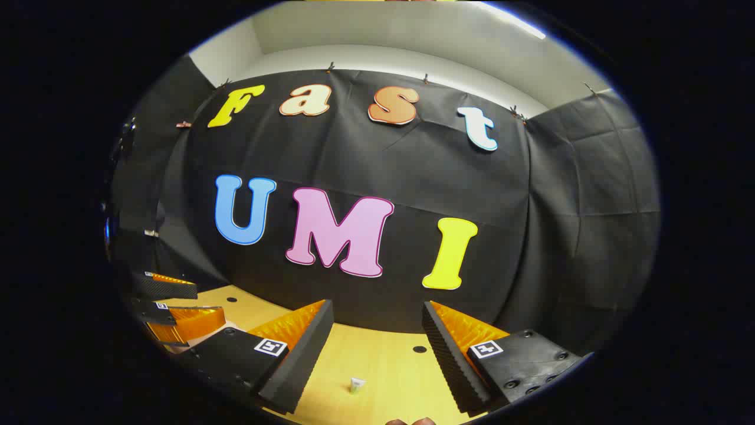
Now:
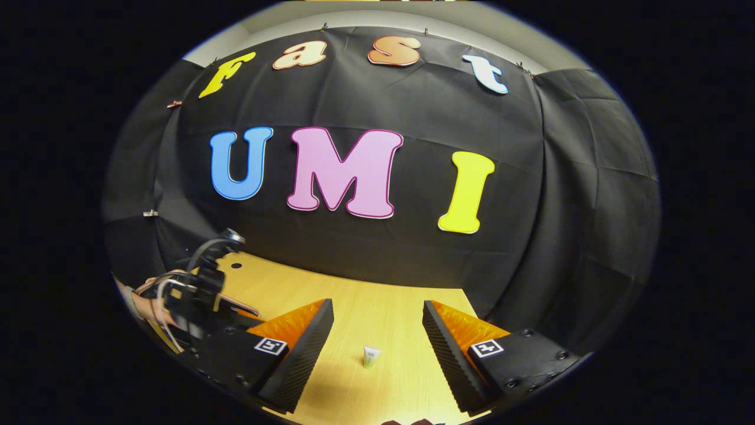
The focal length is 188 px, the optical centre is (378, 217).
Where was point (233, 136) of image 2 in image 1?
[239, 181]
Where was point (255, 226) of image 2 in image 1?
[252, 268]
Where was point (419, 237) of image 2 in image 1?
[405, 293]
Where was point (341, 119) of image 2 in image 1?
[339, 182]
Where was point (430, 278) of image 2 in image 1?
[413, 326]
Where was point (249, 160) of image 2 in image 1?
[252, 209]
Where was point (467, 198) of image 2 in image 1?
[450, 260]
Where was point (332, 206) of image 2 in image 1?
[327, 264]
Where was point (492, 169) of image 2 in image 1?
[475, 232]
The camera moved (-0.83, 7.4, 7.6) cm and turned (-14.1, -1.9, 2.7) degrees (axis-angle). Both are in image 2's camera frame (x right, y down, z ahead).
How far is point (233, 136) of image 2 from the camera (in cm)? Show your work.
In image 1: (239, 181)
Lens distortion: too large to triangulate
Depth by eye ≈ 54.7 cm
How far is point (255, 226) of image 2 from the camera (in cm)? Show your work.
In image 1: (252, 268)
Lens distortion: too large to triangulate
Depth by eye ≈ 67.1 cm
